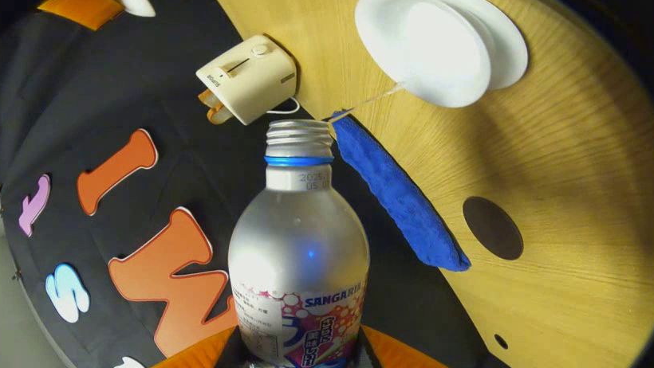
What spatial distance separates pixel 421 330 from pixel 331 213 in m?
0.512

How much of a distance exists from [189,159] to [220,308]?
1.337ft

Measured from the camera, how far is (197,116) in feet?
1.987

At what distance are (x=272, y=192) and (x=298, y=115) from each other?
56.7 cm

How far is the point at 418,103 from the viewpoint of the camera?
0.217 metres

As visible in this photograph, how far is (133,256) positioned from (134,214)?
0.401 ft

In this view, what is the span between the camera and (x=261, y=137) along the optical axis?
57.8 centimetres

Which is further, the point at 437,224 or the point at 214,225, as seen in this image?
the point at 214,225

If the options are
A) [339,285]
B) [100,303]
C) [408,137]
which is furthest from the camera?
[100,303]

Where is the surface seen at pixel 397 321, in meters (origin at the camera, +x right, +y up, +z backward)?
(0.157, -0.312, -0.441)

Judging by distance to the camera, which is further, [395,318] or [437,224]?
[395,318]

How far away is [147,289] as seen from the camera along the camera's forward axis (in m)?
0.443

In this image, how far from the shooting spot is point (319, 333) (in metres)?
0.086

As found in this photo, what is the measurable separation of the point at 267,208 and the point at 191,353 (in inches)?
3.45

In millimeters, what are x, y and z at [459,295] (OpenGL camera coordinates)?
(283, -242, -426)

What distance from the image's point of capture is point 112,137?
1.756 feet

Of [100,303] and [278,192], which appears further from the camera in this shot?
[100,303]

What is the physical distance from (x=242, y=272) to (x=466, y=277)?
0.411 metres

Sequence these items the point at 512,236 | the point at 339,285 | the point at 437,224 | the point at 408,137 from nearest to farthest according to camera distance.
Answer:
the point at 339,285 < the point at 512,236 < the point at 408,137 < the point at 437,224

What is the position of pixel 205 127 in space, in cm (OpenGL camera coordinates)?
(-31.0, 18.3, -60.5)

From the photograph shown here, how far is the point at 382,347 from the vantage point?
0.098 m

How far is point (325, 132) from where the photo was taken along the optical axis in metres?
0.100

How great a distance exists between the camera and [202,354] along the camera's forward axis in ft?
0.266
